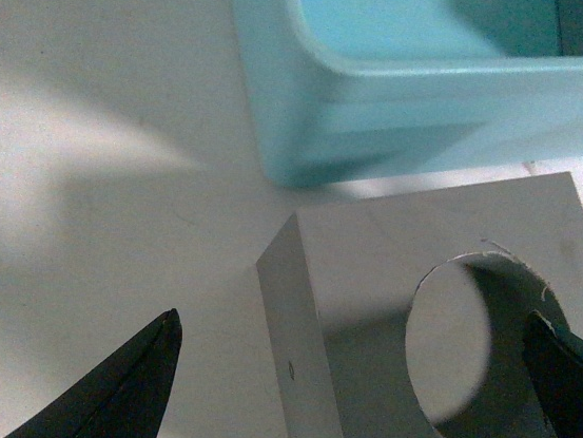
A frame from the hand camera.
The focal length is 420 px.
please estimate depth for pixel (367, 243) Answer: 4 in
Guess how far pixel (0, 412) is from the lens. Answer: 6 in
pixel (426, 175) vs pixel (373, 289), which is further away Answer: Pixel (426, 175)
Can you tell how much farther the camera is from pixel (248, 253) than from pixel (360, 128)? Answer: 2 in
How far back from the lens is pixel (341, 232)? Answer: 4 in
Can you measure pixel (426, 175) to pixel (367, 243)? Answer: 4 in
